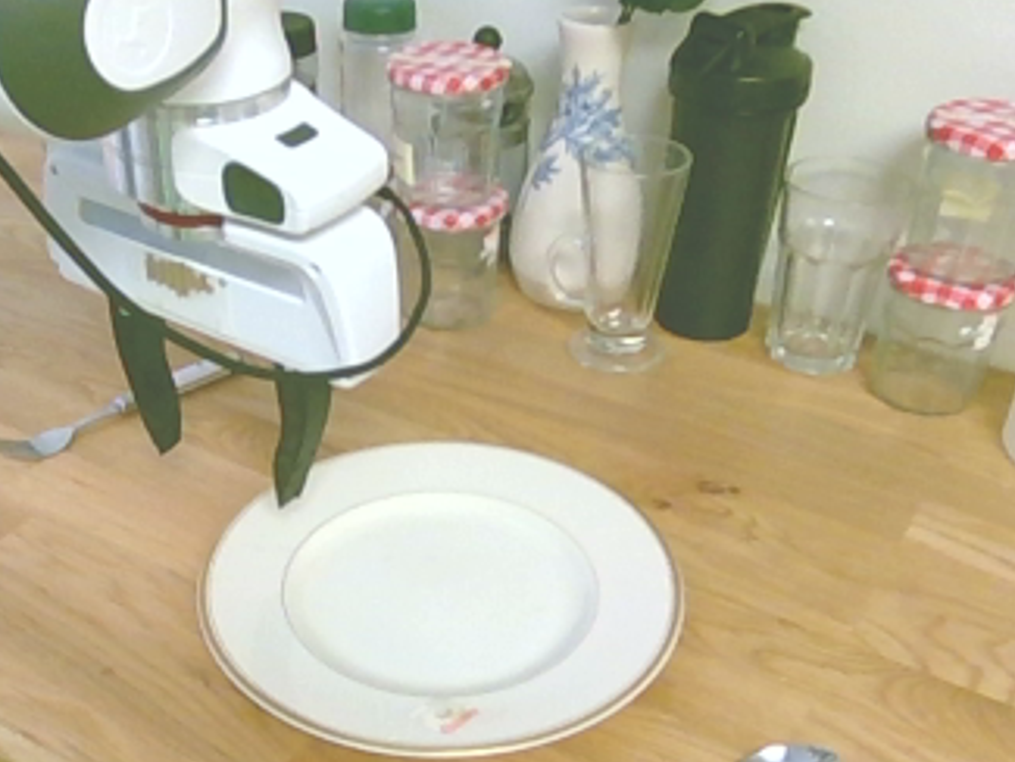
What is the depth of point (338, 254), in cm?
52.9
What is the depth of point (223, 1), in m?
0.461
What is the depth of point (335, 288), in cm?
53.3
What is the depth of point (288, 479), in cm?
64.0
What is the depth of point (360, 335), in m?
0.552
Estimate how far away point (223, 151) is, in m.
0.514
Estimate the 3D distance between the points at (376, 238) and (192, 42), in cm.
12.5
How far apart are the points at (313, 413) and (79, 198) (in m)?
0.156
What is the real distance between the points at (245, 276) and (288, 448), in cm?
9.6
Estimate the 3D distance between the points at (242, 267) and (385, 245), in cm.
6.9
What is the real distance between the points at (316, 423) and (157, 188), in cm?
14.6
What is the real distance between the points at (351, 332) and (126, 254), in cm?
13.7
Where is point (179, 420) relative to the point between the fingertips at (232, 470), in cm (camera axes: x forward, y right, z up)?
1.0, -3.1, 2.8
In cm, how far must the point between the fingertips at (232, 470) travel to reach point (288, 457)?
6.2
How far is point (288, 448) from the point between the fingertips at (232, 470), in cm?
6.6
